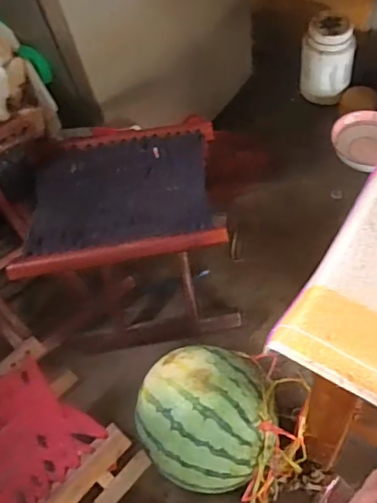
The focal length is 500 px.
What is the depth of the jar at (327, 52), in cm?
120.9
